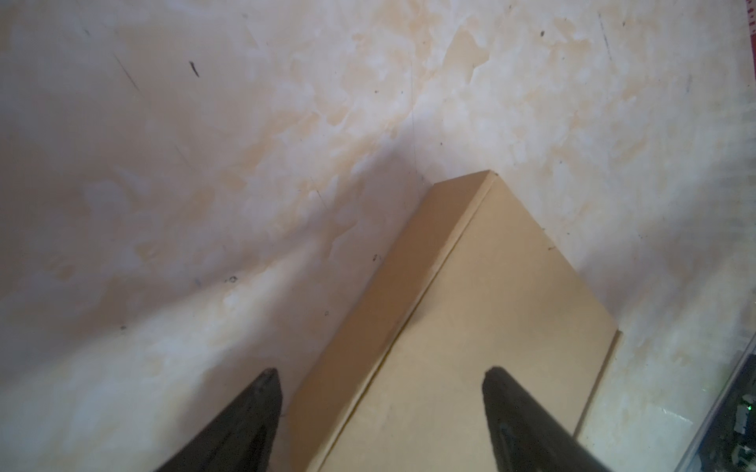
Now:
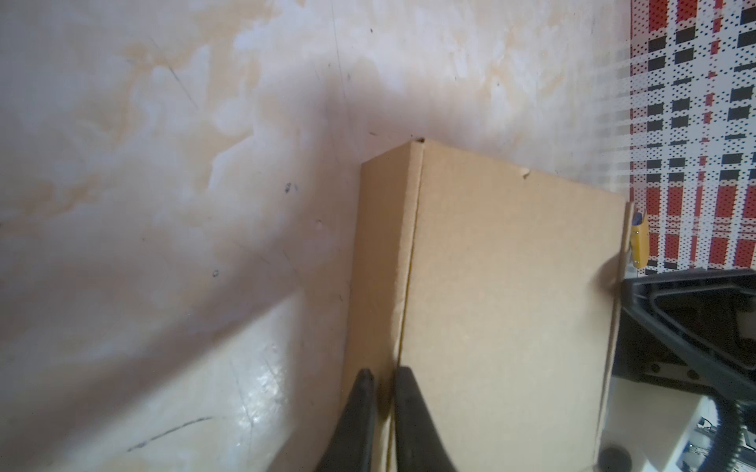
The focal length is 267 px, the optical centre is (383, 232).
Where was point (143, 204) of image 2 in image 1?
[295, 268]
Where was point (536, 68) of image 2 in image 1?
[608, 140]
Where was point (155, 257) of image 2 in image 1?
[297, 299]
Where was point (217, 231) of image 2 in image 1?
[330, 286]
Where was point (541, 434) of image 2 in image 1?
out of view
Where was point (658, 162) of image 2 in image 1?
out of view
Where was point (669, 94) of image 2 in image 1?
out of view
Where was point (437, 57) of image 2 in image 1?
[496, 151]
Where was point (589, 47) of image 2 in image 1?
[685, 106]
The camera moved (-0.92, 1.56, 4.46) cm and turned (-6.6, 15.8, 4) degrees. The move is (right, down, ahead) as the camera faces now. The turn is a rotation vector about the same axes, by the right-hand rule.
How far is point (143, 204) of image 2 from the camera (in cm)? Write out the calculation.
In image 1: (295, 268)
Lens distortion: small
Corrected for the turn = (295, 268) rotated by (6.6, -15.8, -4) degrees = (206, 249)
Shift in x = 206 - 143 = 63 px
Pixels from centre = 206 - 383 = -177 px
Depth = (focal length * move right - pixels from centre * move ahead) / shift = (267 * (-0.92) - (-177) * 4.46) / 63 = (-245.64 - (-789.42)) / 63 = 543.78 / 63 = 8.6 cm
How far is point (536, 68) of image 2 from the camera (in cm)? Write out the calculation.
In image 1: (608, 140)
Lens distortion: small, but non-square pixels can throw off triangulation
Depth ≈ 24.5 cm
